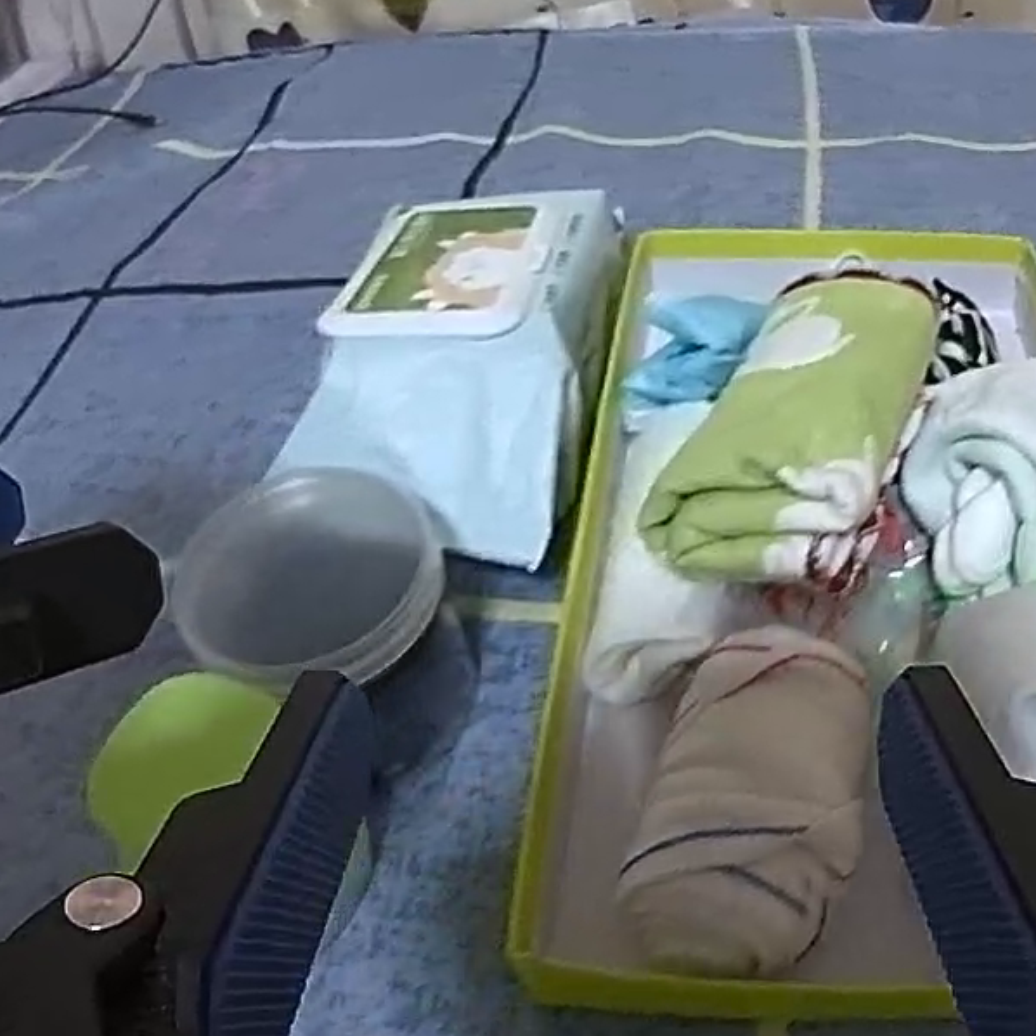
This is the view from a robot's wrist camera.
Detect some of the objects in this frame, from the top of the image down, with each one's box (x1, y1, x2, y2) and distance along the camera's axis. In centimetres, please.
1. wet wipes pack: [274, 191, 622, 570], 30.1 cm
2. rolled green towel: [638, 275, 936, 582], 23.2 cm
3. rolled white towel: [582, 402, 748, 705], 26.1 cm
4. clear plastic container: [172, 469, 475, 774], 25.7 cm
5. rolled gray cloth: [617, 627, 875, 979], 20.4 cm
6. clear plastic container: [85, 672, 372, 946], 21.8 cm

